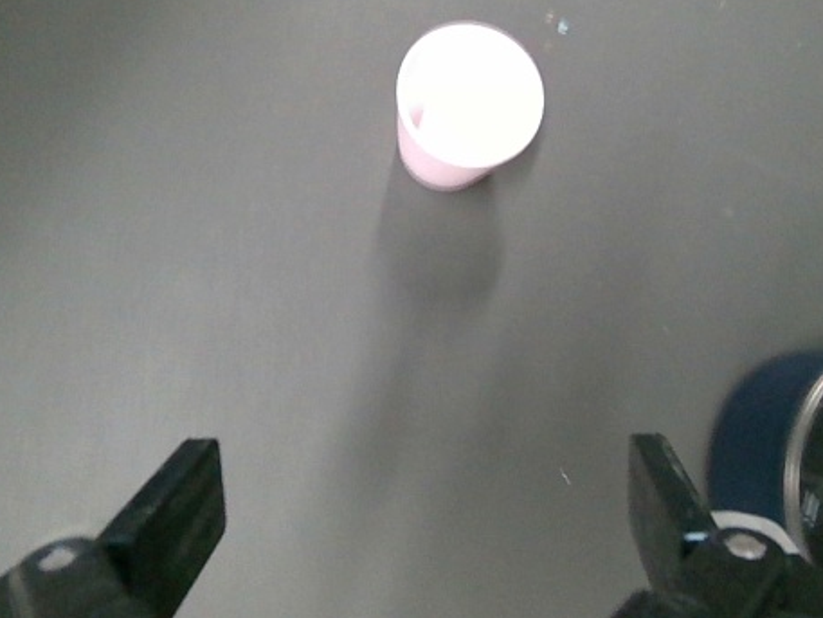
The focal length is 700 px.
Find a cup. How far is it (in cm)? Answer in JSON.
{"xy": [469, 92], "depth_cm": 39.3}
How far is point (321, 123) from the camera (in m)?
0.417
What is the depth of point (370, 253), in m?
0.407
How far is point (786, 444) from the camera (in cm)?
36.8
